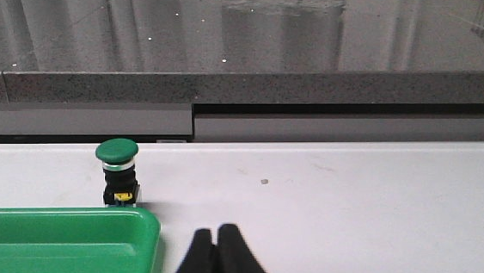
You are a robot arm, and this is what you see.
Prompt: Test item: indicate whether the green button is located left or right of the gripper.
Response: Left, I think.

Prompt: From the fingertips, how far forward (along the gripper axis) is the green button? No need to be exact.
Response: 258 millimeters forward.

